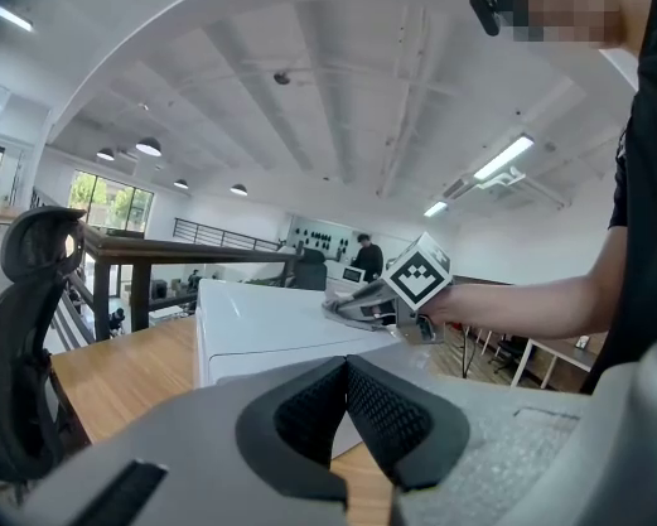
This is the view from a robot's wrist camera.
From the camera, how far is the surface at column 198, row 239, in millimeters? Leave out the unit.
6887
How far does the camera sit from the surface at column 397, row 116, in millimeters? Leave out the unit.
2590
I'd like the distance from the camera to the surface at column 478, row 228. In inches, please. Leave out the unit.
163.7
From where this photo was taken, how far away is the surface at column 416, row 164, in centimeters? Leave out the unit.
366.2
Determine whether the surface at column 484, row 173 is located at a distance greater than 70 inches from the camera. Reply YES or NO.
YES
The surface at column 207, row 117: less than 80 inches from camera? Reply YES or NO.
NO
